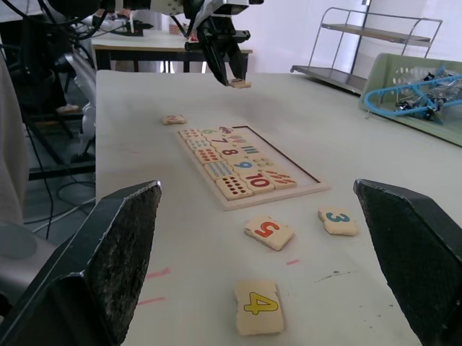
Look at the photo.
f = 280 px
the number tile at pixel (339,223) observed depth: 10 in
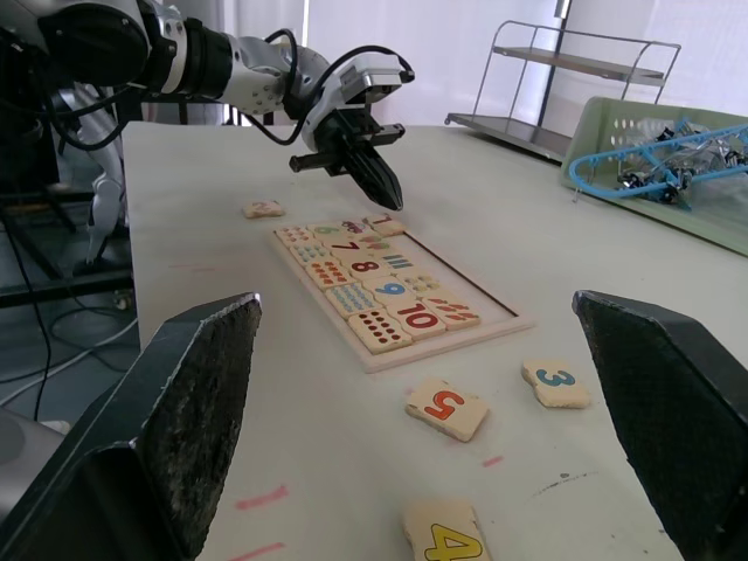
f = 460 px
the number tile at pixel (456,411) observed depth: 9 in
